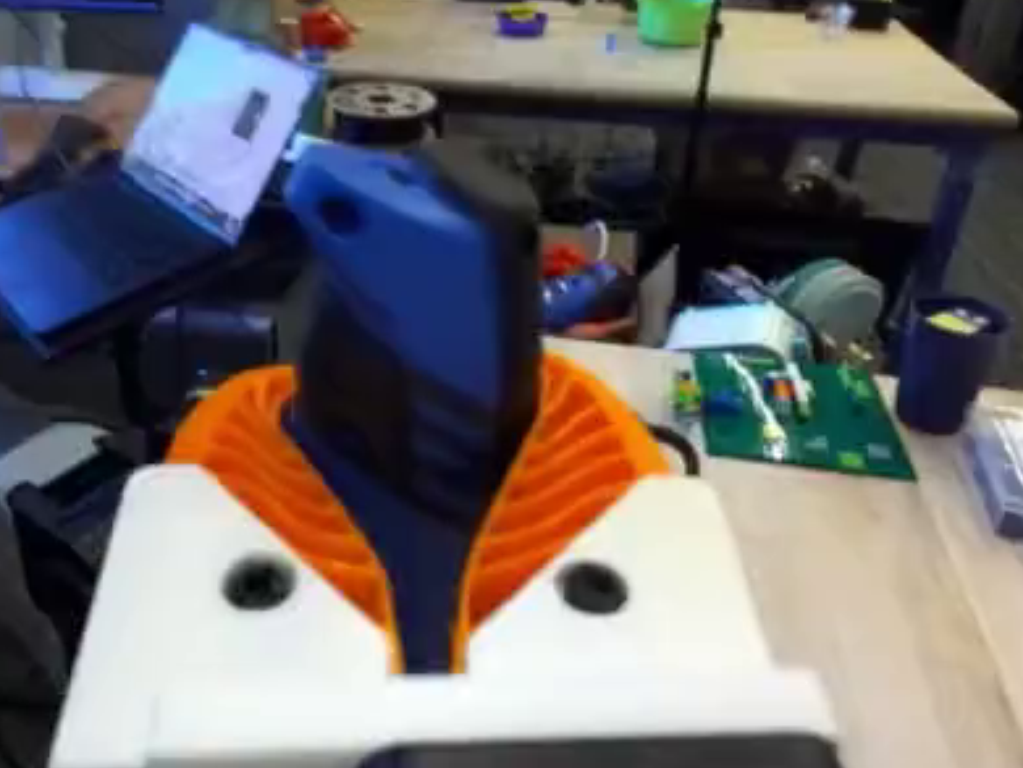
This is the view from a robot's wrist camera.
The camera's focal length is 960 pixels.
Of the bucket located at 675,1 and the blue barrel located at 948,357, the more remote from the camera is the bucket.
Measured end to end, the blue barrel located at 948,357 is approximately 0.12 metres.
